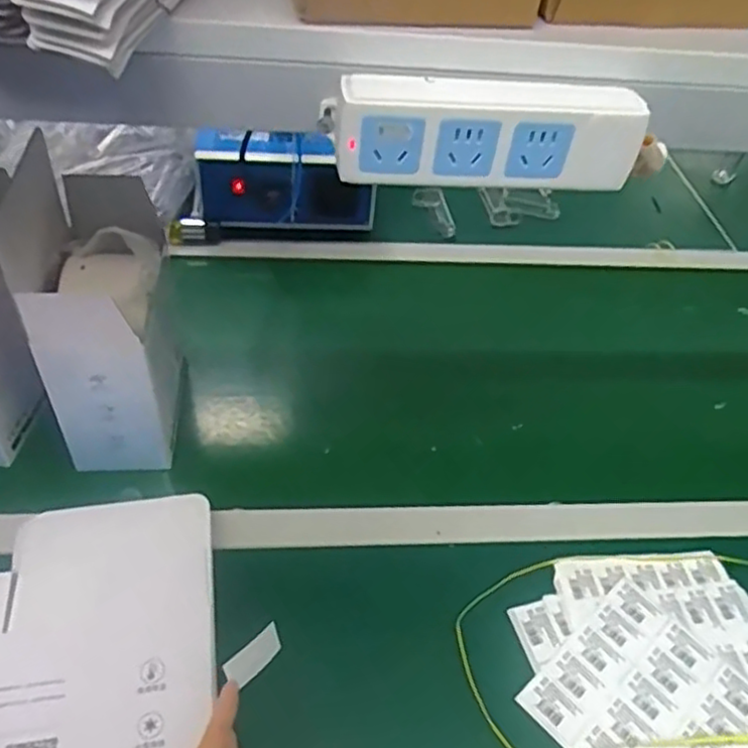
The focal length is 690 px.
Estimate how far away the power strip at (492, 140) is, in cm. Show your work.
Edge pixels: (333, 126), (645, 136)
Actual span ≈ 17.8 cm
Span in the image = sqrt((645 - 333)^2 + (136 - 126)^2) = 312 px
Depth = focal length * actual span / span in the image = 690 * 17.8 / 312 = 39.4 cm
